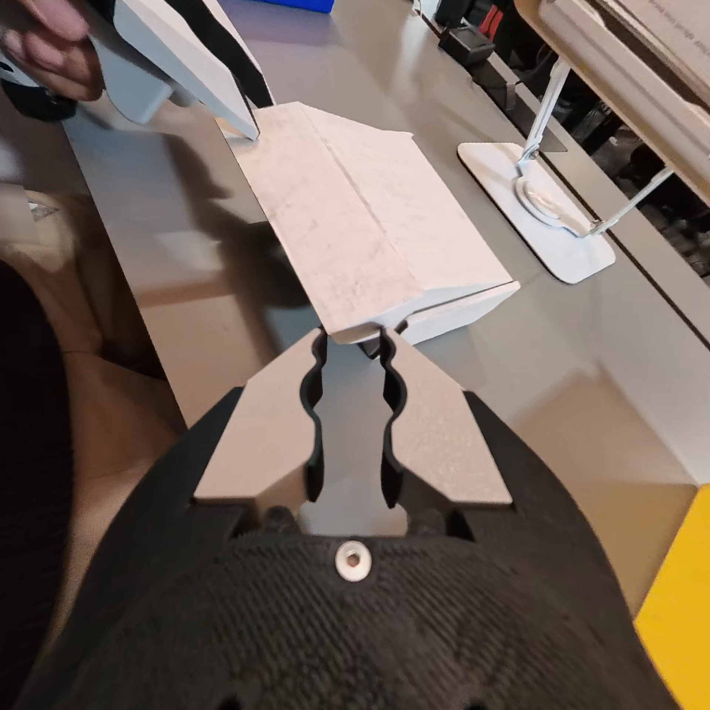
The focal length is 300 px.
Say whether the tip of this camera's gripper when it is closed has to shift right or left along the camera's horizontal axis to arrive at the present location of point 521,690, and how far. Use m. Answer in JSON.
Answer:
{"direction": "right", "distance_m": 0.021}

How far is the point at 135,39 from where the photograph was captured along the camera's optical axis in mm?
128

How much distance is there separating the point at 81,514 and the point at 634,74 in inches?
19.10

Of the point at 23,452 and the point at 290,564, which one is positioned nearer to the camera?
the point at 290,564

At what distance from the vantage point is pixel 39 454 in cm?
16.8

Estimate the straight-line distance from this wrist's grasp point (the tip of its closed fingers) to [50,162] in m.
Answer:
0.691

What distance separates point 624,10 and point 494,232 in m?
0.173

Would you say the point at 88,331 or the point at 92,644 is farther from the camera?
the point at 88,331

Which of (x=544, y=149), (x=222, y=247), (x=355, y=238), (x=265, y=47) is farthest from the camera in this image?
(x=544, y=149)

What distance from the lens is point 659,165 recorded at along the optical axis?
156.8 cm

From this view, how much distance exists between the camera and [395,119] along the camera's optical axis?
14.03 inches

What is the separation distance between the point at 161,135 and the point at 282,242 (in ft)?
0.569

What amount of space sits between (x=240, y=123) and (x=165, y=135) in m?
0.115

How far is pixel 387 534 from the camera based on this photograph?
0.163m

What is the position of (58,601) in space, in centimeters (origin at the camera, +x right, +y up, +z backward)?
(-15.9, -13.2, -16.0)

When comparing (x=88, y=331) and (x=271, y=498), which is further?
(x=88, y=331)

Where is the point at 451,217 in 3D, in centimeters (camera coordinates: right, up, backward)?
(6.6, 9.4, -20.3)

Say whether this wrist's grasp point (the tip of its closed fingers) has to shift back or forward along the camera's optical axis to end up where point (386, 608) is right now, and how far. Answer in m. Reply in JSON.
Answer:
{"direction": "back", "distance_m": 0.108}

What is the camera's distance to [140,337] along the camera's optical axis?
272mm

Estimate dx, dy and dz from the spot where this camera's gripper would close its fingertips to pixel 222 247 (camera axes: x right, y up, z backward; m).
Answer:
(-0.089, 0.059, -0.049)

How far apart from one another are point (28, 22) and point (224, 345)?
0.581 ft

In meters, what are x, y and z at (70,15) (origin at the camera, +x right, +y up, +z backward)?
(-0.128, 0.153, -0.134)

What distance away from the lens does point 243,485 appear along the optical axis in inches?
2.57

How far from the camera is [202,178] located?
219 millimetres

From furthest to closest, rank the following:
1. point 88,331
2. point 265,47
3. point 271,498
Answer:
point 265,47 > point 88,331 > point 271,498

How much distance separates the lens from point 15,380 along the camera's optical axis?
0.552 feet

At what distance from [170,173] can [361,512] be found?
0.257 m
